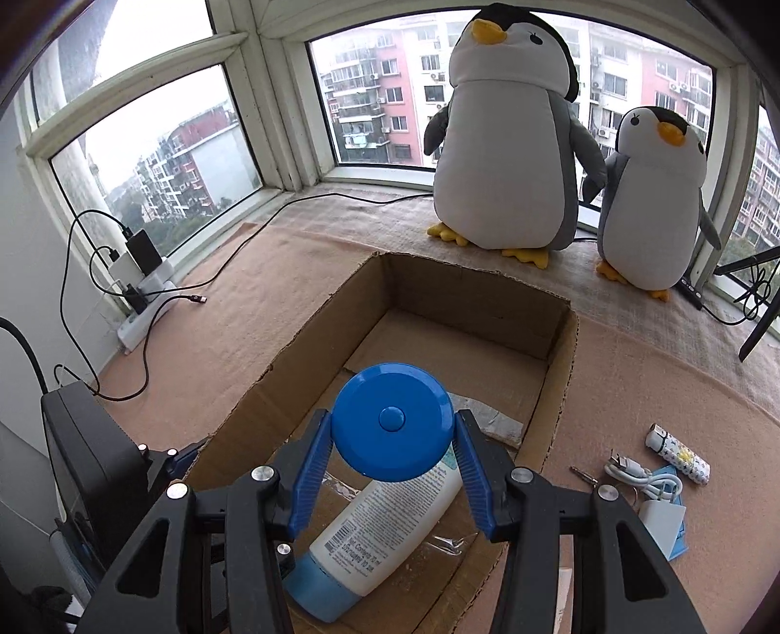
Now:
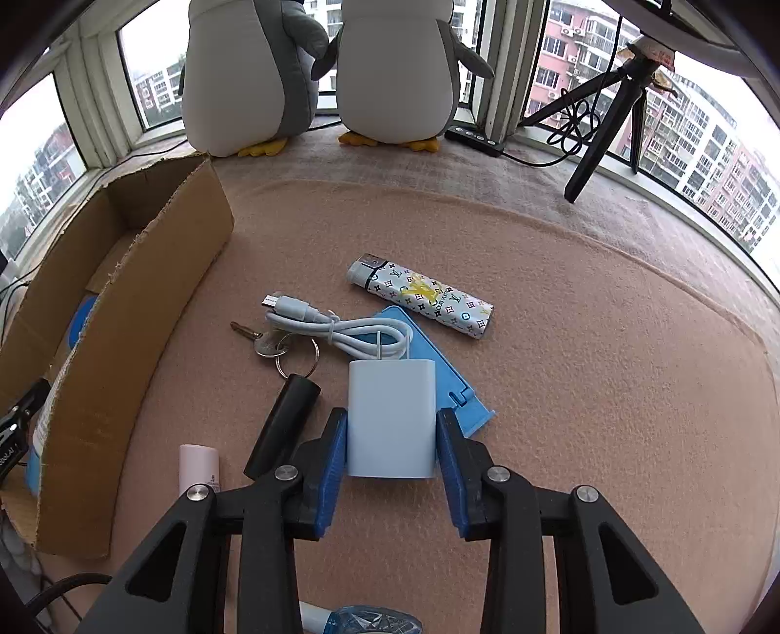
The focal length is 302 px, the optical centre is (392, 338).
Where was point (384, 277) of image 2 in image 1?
[669, 445]
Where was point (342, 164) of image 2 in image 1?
[610, 305]
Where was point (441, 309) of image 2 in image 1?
[692, 469]
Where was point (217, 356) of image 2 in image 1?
hidden
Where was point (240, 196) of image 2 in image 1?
hidden
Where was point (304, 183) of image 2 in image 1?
[592, 323]
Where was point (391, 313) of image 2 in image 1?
[667, 470]
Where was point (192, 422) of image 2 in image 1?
hidden
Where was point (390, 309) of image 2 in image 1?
[667, 467]
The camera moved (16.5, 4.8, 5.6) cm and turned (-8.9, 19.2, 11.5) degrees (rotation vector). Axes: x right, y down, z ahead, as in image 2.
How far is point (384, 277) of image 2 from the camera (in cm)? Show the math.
Same point in image 1: (669, 445)
Lens distortion: too large to triangulate
Depth ≈ 16.0 cm
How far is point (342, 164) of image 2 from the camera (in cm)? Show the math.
Same point in image 1: (610, 305)
Lens distortion: too large to triangulate
Depth ≈ 24.4 cm
